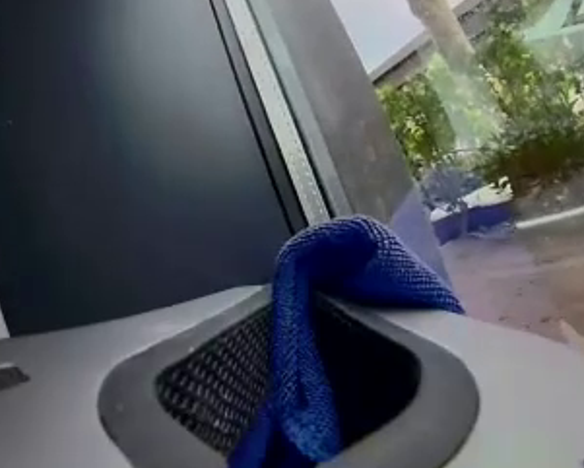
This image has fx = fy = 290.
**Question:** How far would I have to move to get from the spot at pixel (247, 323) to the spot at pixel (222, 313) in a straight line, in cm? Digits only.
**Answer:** 0.9

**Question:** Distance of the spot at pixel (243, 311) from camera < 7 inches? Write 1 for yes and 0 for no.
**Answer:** 1

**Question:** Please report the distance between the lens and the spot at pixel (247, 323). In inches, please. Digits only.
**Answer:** 3.7

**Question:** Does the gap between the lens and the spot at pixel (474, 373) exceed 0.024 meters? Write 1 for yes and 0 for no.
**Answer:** 1

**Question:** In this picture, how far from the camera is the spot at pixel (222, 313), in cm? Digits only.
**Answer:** 9.2

